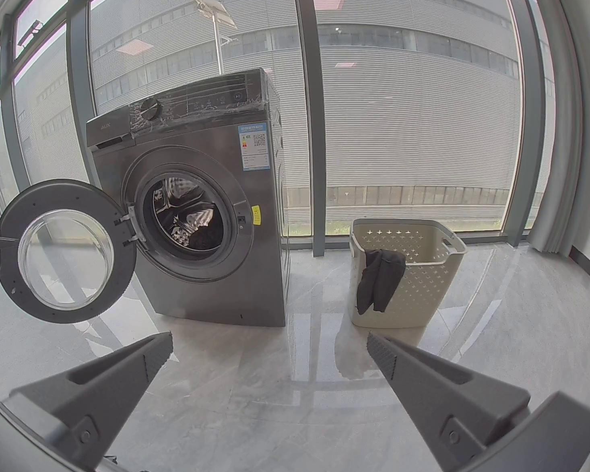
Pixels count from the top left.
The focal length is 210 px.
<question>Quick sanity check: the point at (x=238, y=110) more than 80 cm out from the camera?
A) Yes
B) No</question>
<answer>B</answer>
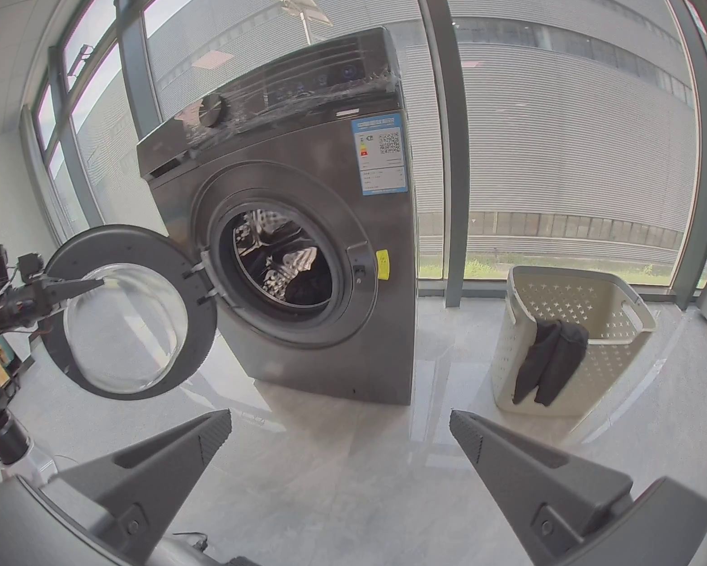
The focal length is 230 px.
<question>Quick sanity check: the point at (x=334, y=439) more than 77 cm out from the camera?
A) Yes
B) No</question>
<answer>B</answer>
